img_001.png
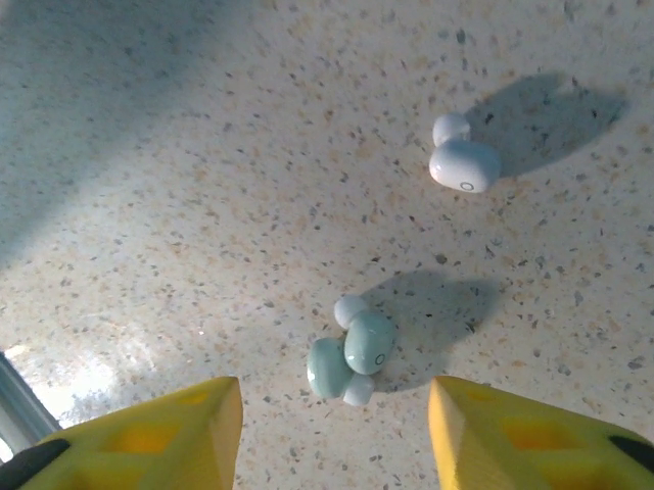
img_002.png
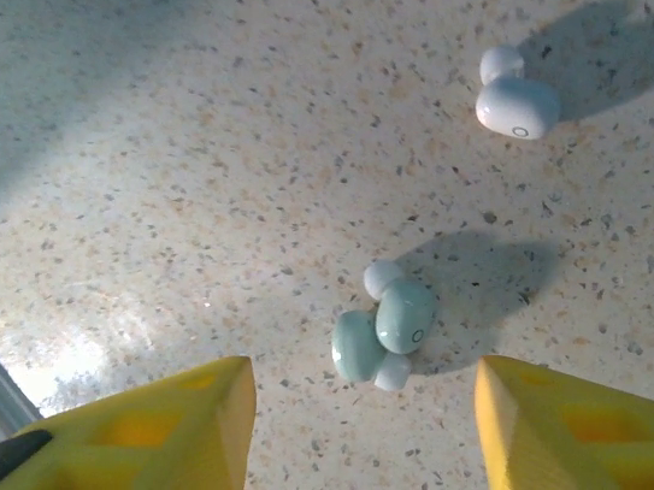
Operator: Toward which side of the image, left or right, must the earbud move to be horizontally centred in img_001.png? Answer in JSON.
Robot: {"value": "left"}
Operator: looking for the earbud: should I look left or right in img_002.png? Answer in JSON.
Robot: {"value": "right"}
